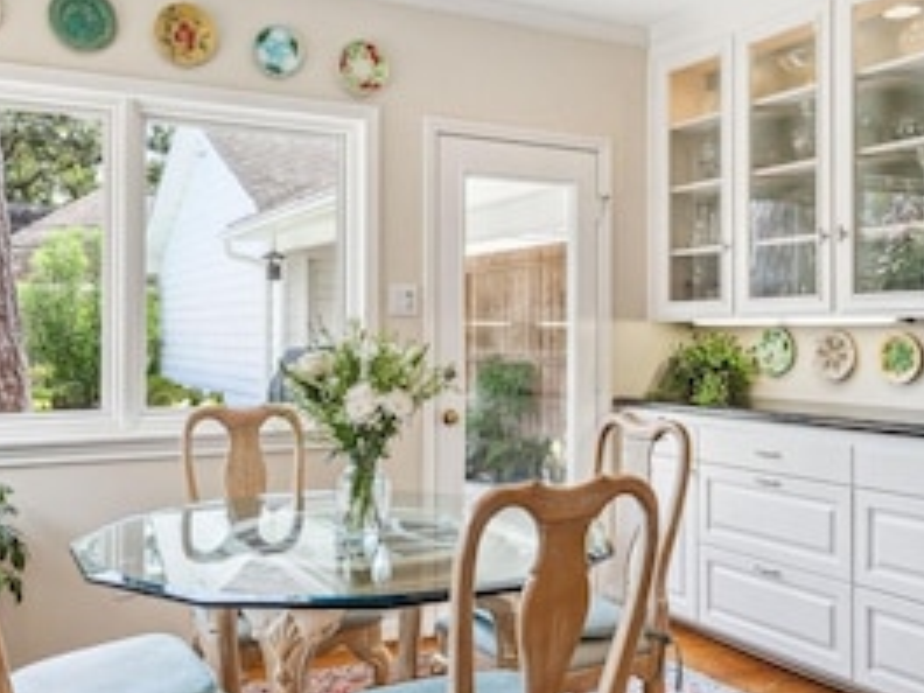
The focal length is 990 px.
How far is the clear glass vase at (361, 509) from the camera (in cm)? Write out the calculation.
Endpoints: (364, 461), (370, 560)
Actual size ≈ 23.8 cm
Size in the image = √((370 - 364)² + (560 - 461)²) = 99 px
Distance = focal length · actual size / size in the image = 990 · 23.8 / 99 = 238.0 cm
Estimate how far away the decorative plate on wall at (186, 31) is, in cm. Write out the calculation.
Endpoints: (186, 0), (186, 70)
Actual size ≈ 24.4 cm
Size in the image = 70 - 0 = 70 px
Distance = focal length · actual size / size in the image = 990 · 24.4 / 70 = 345.1 cm
